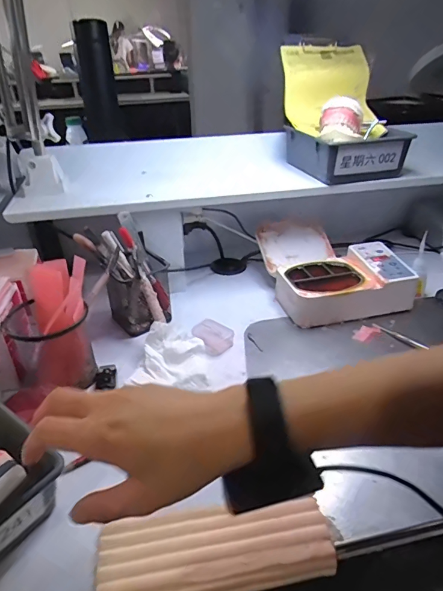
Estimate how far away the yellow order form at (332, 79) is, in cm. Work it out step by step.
Endpoints: (285, 116), (376, 116)
True size ≈ 16.0 cm
Size in the image = 376 - 285 = 91 px
Focal length ≈ 410 px
Distance from the camera = focal length * true size / size in the image = 410 * 16.0 / 91 = 72.1 cm
